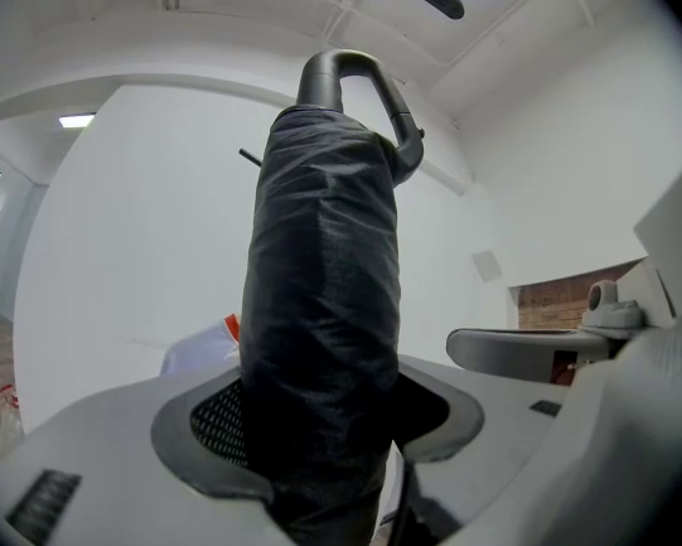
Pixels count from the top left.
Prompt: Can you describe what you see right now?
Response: A tall black fabric-covered object with a dark looped handle on top stands upright in front of a white wall, with pale grey plastic parts around its base.

Prompt: Please estimate how far the point located at [322, 251] lies from pixel [194, 185].
Response: 74.3 centimetres.

Prompt: How far into the scene is pixel [401, 117], counting from the camera?
Response: 9.7 centimetres.

Prompt: Measure the straight-line distance from pixel [284, 187] to pixel [401, 117].
Response: 9.4 centimetres.

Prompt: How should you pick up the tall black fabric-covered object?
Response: Grip it by its looped handle.

Prompt: Looking at this photo, what's the depth of pixel [165, 175]?
Response: 46.8 centimetres.

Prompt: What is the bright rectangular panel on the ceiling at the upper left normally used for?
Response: Lighting the room.

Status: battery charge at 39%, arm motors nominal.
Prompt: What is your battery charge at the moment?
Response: 39%

